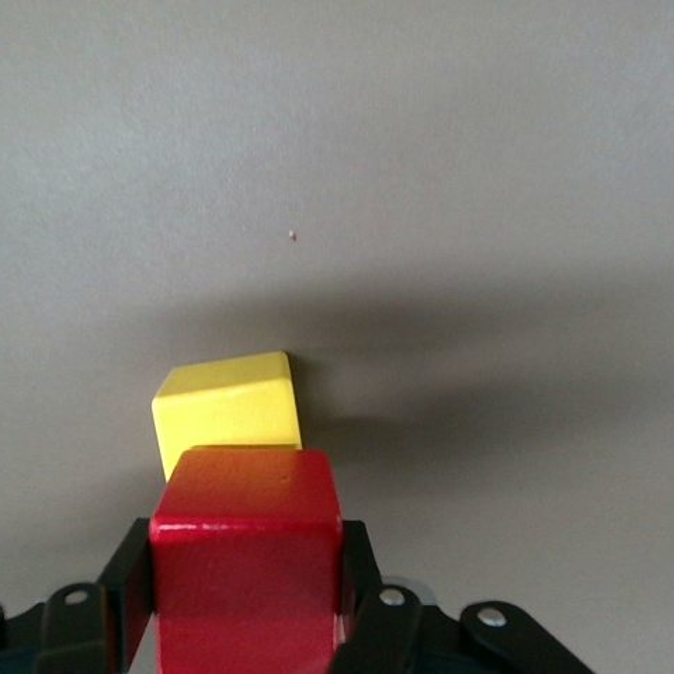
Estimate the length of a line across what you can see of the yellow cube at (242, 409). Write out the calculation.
Physical size ≈ 5.0 cm
Edge pixels: (154, 426), (295, 400)
Size in pixels = √((295 − 154)² + (426 − 400)²) = 143 px
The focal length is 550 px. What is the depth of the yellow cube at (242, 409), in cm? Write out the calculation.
Distance from the camera = focal length × physical size ÷ size in pixels = 550 × 5.0 ÷ 143 = 19.2 cm
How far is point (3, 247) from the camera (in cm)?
22.1
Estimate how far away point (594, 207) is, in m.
0.226
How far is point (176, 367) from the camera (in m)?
0.233
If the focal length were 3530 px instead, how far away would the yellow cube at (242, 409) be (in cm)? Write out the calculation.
Distance from the camera = focal length × physical size ÷ size in pixels = 3530 × 5.0 ÷ 143 = 123.4 cm
